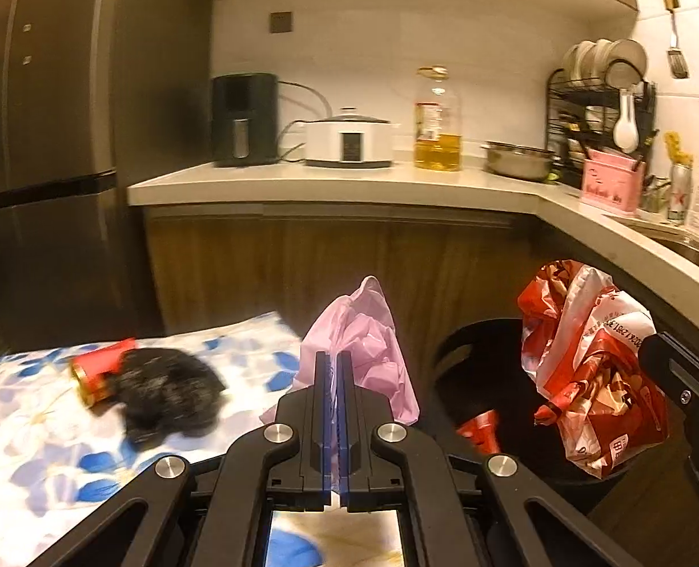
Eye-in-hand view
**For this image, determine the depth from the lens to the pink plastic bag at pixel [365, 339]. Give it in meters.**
0.136 metres.

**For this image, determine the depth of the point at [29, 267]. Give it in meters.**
0.687 metres.

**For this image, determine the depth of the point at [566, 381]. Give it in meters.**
0.126 metres.

